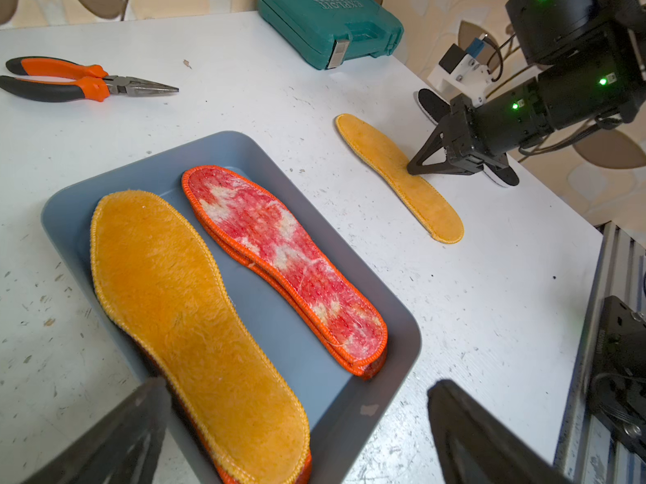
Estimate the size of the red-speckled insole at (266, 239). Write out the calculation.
True size: about 24.1 cm
Endpoints: (193, 168), (382, 353)
Apparent size = sqrt((382 - 193)^2 + (353 - 168)^2) = 264 px
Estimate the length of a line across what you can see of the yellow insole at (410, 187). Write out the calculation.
True size: about 23.9 cm
Endpoints: (344, 114), (459, 240)
Apparent size = sqrt((459 - 344)^2 + (240 - 114)^2) = 171 px
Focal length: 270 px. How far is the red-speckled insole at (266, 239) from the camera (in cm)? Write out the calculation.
Depth = focal length * true size / apparent size = 270 * 24.1 / 264 = 24.6 cm
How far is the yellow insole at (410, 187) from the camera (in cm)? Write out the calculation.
Depth = focal length * true size / apparent size = 270 * 23.9 / 171 = 37.7 cm
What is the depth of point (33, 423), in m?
0.169
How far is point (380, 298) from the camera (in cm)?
24.9
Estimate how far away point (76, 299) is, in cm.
20.9
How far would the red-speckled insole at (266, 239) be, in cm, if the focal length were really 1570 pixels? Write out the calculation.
Depth = focal length * true size / apparent size = 1570 * 24.1 / 264 = 143.3 cm
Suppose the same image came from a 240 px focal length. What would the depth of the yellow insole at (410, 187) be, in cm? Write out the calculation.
Depth = focal length * true size / apparent size = 240 * 23.9 / 171 = 33.5 cm
